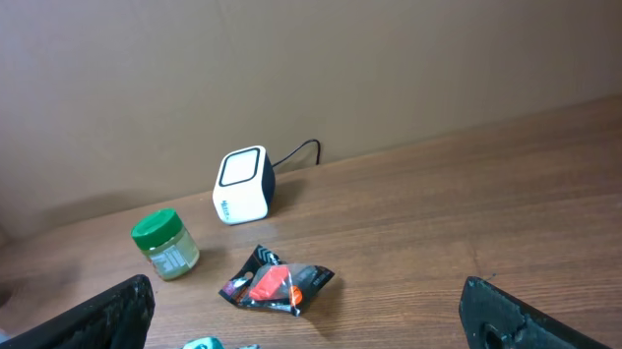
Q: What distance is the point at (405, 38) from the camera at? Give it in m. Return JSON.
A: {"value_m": 0.527}
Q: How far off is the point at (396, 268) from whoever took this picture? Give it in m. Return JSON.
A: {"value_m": 0.343}
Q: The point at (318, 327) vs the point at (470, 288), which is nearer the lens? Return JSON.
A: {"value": "point at (470, 288)"}
